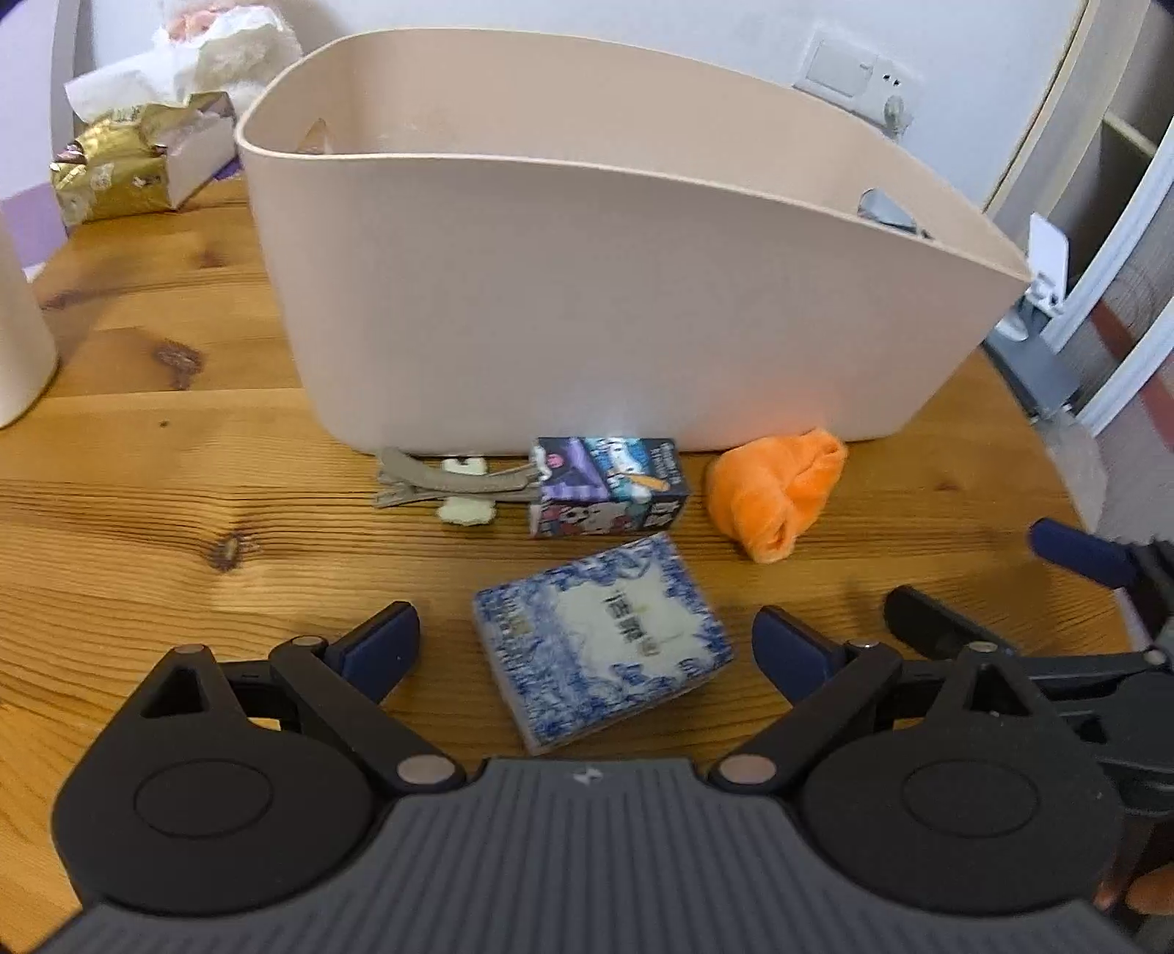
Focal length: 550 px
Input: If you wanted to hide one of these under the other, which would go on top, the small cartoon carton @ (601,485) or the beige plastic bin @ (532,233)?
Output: The beige plastic bin.
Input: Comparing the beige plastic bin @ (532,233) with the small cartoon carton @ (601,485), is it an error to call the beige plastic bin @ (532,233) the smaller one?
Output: Yes.
